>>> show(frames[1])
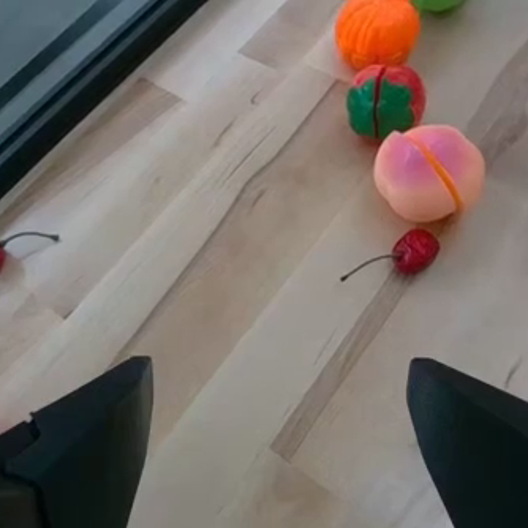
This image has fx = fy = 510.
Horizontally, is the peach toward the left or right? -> Right
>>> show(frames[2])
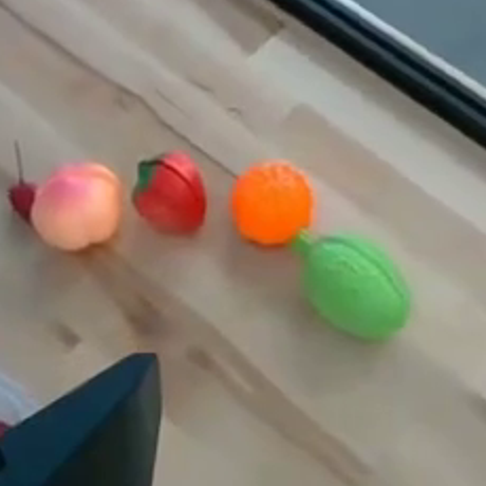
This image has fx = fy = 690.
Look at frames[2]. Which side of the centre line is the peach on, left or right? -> Left
